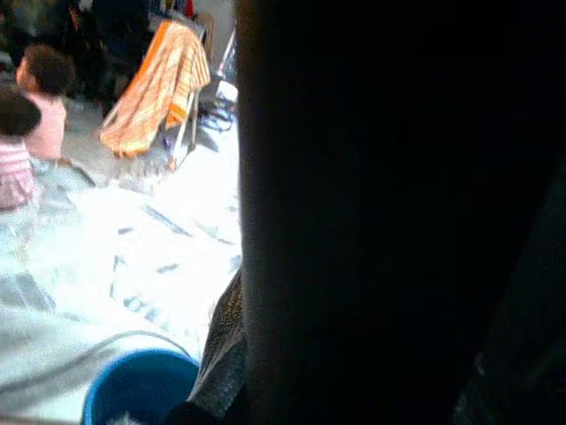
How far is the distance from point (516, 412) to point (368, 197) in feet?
0.16

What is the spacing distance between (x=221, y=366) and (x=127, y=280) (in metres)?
1.39

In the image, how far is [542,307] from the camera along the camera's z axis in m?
0.06

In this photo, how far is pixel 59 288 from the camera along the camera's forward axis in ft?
3.78

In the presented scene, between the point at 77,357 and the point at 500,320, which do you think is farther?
the point at 77,357

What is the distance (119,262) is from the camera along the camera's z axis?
54.15 inches

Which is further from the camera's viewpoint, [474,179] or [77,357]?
[77,357]

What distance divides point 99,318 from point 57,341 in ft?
0.45

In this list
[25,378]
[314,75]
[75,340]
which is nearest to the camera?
[314,75]

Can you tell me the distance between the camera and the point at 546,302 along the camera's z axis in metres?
0.06

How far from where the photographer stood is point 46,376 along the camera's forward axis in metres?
0.91

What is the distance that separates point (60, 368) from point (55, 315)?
0.592 feet

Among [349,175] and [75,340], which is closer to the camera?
[349,175]

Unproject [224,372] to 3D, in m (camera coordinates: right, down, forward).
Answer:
(-0.010, 0.029, 0.063)

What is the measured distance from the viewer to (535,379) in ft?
0.21

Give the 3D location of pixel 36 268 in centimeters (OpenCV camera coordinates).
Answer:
(-80.5, 19.7, 117.4)

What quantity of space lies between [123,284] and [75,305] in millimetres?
185

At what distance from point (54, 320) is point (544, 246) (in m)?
1.26

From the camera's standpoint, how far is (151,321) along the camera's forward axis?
1.20 metres

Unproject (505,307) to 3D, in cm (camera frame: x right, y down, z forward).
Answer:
(3.8, 1.7, 6.1)

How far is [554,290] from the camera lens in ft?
0.20

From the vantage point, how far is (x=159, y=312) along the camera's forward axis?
1.25 metres

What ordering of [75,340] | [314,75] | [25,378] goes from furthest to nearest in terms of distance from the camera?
[75,340] → [25,378] → [314,75]
